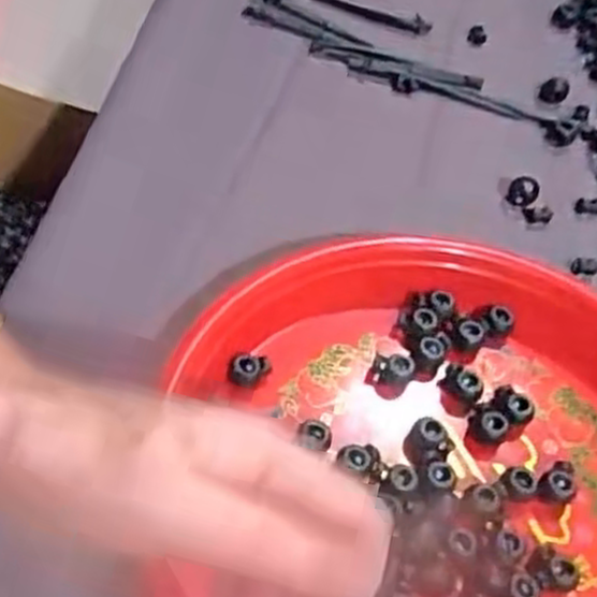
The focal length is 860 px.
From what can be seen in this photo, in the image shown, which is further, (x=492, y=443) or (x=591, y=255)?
(x=591, y=255)

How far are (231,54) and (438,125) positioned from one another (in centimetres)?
13.3

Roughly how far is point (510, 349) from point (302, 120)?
0.622 ft

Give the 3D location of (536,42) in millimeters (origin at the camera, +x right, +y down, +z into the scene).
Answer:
(151, -165, 581)

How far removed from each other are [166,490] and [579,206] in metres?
0.347

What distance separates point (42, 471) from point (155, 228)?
364 mm

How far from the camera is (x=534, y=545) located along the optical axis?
36.6cm

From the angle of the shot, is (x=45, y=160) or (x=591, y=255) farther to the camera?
(x=45, y=160)

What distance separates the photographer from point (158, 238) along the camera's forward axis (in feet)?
1.921

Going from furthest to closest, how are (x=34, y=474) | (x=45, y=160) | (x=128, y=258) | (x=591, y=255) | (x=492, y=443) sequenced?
(x=45, y=160) → (x=128, y=258) → (x=591, y=255) → (x=492, y=443) → (x=34, y=474)

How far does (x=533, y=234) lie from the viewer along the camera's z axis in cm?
48.6

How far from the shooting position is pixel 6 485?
0.243 m

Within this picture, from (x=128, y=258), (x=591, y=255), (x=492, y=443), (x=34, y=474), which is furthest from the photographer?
(x=128, y=258)

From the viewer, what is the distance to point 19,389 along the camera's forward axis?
24.2 cm

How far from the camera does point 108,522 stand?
0.772 feet

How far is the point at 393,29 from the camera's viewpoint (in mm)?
556

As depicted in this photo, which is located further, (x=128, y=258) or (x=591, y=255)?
(x=128, y=258)

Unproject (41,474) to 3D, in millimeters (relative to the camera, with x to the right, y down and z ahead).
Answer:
(-73, 50, 236)

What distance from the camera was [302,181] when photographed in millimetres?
542

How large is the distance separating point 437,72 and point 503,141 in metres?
0.063

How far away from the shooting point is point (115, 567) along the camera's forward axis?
316mm

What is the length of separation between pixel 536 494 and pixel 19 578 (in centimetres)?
21.8

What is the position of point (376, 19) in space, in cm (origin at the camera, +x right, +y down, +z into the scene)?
(4.7, -17.7, 56.2)
